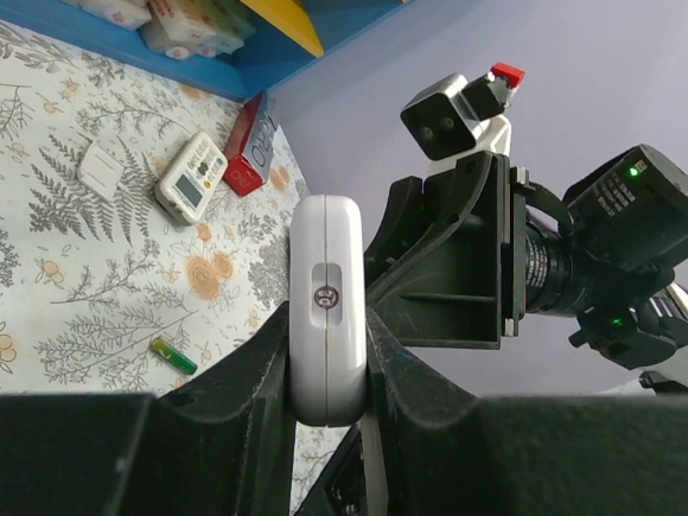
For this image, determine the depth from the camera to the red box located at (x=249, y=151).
54.9 centimeters, roughly.
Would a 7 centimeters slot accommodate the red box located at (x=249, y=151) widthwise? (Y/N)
Y.
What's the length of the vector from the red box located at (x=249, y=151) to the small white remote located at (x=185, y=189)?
approx 13.3 centimeters
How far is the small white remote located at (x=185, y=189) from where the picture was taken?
43.8 centimeters, roughly.
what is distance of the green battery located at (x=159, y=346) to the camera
It's about 35.5 centimeters away.
